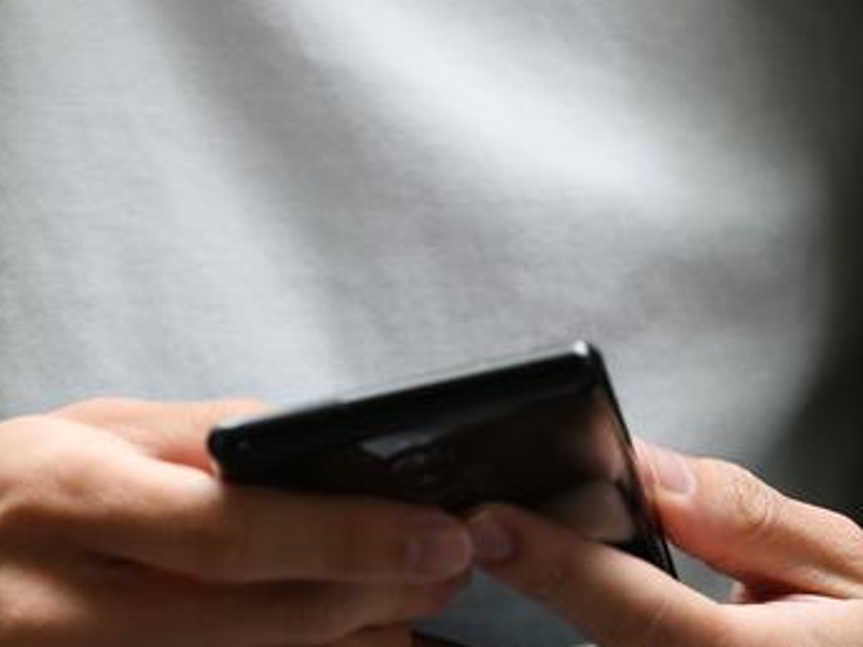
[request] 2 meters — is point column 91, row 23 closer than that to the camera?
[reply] yes
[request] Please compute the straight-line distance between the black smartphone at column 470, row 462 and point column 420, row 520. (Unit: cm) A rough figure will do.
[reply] Straight line: 2 centimeters.
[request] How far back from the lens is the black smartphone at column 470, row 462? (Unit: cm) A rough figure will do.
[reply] That's 69 centimeters.
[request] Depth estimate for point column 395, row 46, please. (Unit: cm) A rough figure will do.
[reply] That's 94 centimeters.
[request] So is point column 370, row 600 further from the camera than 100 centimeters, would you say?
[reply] no
